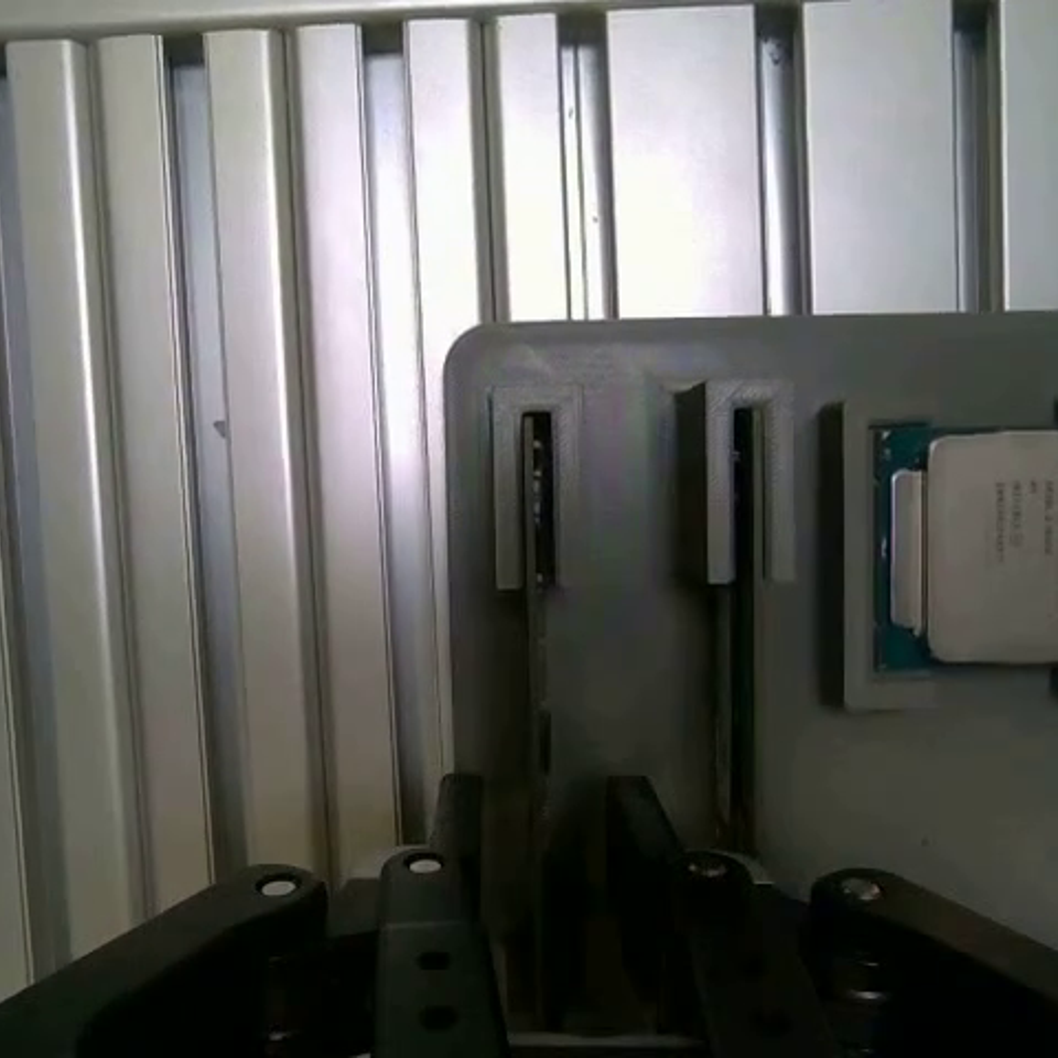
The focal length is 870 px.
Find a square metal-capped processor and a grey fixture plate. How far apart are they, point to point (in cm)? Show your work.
Square metal-capped processor: at (1026, 505), depth ≈ 15.5 cm
Grey fixture plate: at (1026, 803), depth ≈ 17.0 cm
Difference in the image plane ≈ 5.9 cm
Depth difference = 17.0 − 15.5 = 1.5 cm
Total distance = √(difference in the image plane² + depth difference²) = √(5.9² + 1.5²) = 6.1 cm
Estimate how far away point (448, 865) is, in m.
0.11
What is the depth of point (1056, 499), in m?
0.15
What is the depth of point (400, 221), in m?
0.17
